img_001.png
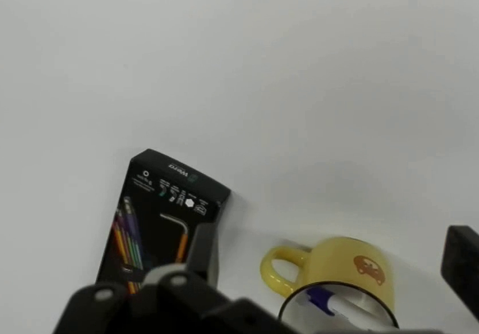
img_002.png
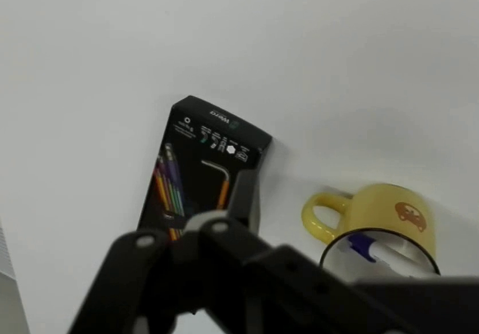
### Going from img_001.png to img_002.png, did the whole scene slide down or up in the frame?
up

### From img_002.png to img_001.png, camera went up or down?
up

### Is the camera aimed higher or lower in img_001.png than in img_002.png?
higher

